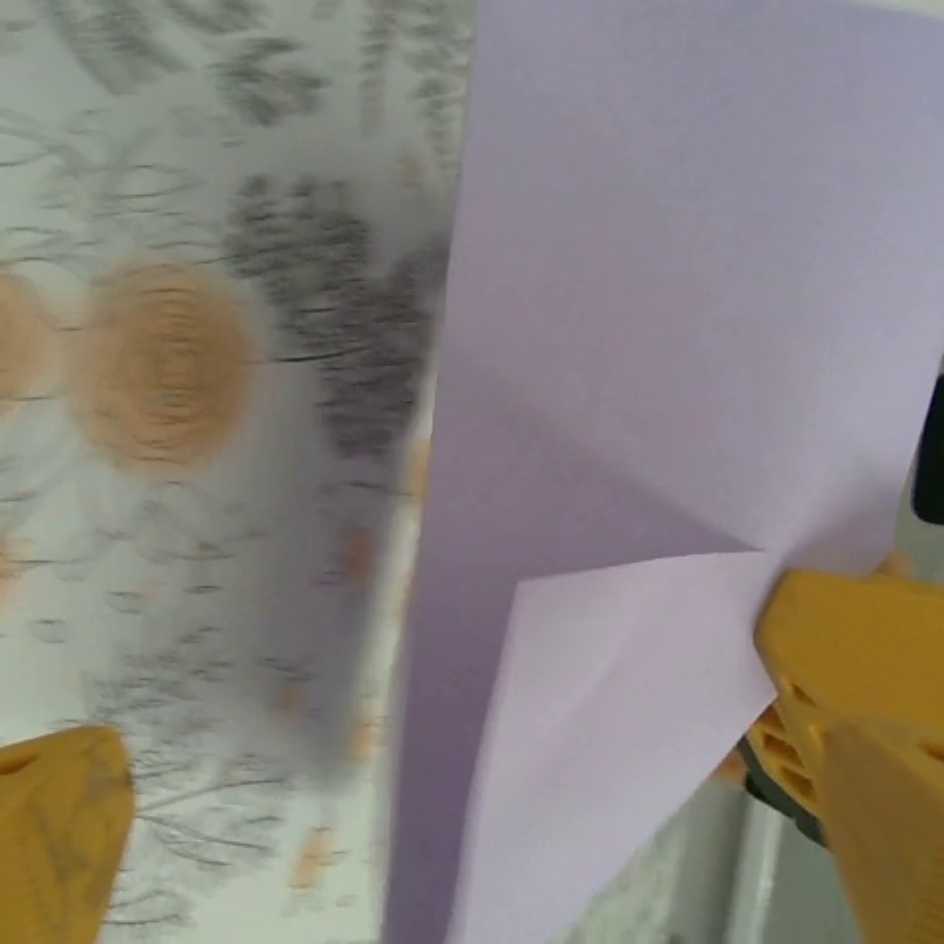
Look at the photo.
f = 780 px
Query: Can you confirm the jaws are lined up with the sheet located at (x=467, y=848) to within 38 mm? Reply YES or NO.
Result: YES
Query: how far is the sheet in front of gripper along the direction its pointing
Result: 8 mm
